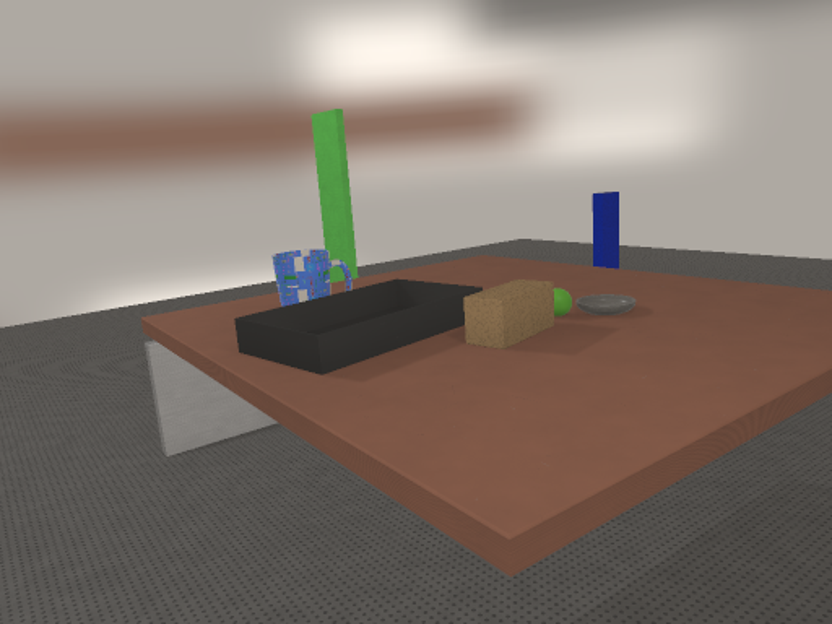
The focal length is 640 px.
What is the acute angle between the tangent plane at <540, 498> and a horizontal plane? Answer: around 0°
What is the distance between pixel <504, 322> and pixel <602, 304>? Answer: around 10 inches
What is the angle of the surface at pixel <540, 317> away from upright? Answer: around 0°
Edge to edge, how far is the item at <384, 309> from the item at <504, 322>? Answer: around 2 inches
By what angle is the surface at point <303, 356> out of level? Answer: around 90°
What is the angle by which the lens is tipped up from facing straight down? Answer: around 77°
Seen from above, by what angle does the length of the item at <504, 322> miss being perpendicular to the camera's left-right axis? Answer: around 41°
